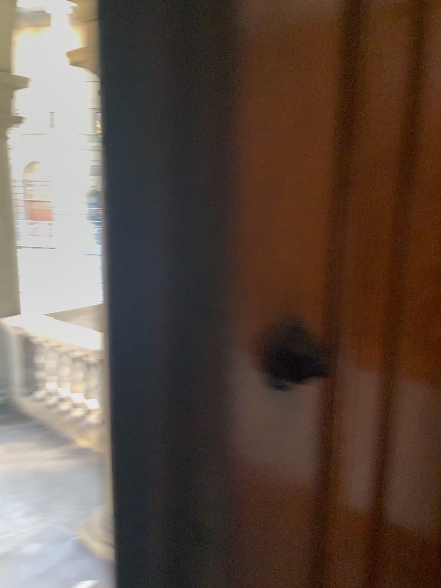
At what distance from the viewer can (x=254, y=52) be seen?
1.05ft

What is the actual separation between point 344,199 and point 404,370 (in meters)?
0.38

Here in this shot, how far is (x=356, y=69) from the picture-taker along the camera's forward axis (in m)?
0.42

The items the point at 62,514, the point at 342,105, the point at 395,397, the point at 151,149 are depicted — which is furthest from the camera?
the point at 62,514

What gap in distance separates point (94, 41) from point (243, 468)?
12.4 inches

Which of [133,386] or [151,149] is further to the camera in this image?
[133,386]

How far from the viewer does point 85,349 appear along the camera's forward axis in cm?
480

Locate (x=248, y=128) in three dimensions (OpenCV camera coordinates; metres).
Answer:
(0.02, -0.11, 0.32)

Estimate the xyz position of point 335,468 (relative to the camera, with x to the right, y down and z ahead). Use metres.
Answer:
(0.11, 0.18, 0.49)

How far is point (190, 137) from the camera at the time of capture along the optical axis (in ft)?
1.04

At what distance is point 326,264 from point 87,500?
384 cm

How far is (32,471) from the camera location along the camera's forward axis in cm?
413

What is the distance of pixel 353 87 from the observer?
0.42 metres

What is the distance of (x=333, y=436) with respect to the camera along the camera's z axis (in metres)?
0.47

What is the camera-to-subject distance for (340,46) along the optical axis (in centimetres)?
40

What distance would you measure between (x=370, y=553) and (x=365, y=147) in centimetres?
54

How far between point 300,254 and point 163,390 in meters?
0.16

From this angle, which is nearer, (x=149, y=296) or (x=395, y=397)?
(x=149, y=296)

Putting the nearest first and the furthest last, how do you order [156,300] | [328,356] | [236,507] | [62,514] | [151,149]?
[151,149]
[156,300]
[236,507]
[328,356]
[62,514]

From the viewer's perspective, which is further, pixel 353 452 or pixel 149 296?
pixel 353 452

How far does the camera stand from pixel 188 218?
1.08ft

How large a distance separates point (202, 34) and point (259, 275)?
0.53ft

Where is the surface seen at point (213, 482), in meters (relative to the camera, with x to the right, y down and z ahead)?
(0.00, 0.14, 0.35)
